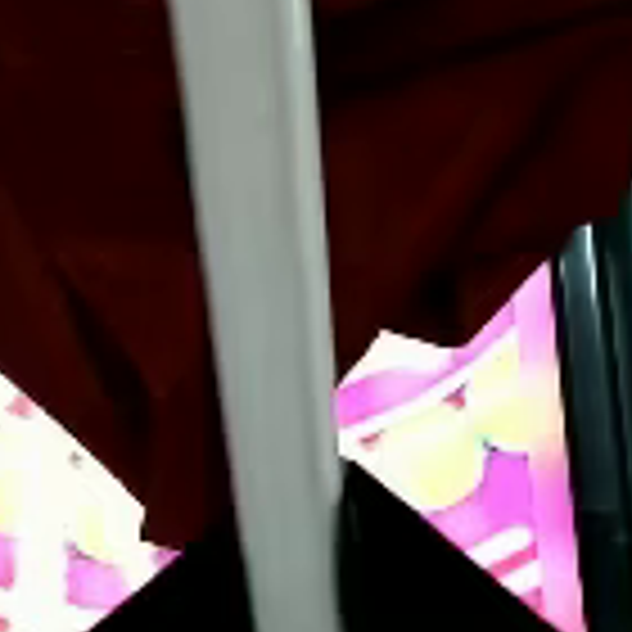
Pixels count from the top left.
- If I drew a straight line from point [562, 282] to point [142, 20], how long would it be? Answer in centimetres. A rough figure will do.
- Just about 16 cm.
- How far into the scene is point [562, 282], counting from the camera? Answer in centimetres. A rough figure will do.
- I'd estimate 37 cm.
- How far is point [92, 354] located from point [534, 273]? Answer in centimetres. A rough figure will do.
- approx 14 cm
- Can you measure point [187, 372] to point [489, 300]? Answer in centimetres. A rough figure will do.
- About 10 cm, straight-line.
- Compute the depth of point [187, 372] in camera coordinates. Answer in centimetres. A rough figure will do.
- Estimated at 34 cm.
